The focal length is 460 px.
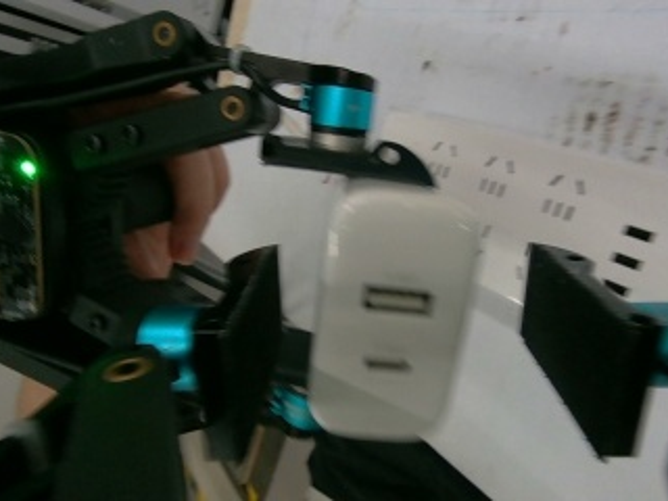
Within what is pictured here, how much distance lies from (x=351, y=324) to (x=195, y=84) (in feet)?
0.261

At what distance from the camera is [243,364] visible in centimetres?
8.4

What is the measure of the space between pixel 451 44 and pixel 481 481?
0.301 metres

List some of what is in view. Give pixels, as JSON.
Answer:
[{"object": "white charger", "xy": [395, 307]}]

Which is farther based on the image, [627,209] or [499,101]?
[499,101]

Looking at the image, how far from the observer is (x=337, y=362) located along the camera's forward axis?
13.0 centimetres

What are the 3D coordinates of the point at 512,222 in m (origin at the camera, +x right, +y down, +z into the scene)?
(0.103, -0.016, 0.255)

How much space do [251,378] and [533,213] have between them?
8.15 inches

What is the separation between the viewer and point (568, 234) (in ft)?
0.757

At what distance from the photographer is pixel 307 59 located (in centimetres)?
44.8

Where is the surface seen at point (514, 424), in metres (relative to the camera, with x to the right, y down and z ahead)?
(0.113, 0.109, 0.277)

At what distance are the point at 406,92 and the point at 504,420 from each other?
24.6 cm

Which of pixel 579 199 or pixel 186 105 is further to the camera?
pixel 579 199

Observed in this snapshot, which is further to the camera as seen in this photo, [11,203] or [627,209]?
[627,209]

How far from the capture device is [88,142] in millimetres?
124

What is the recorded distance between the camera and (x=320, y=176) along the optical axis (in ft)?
1.390

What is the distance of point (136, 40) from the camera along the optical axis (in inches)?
4.61

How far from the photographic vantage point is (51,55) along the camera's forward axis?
120 millimetres
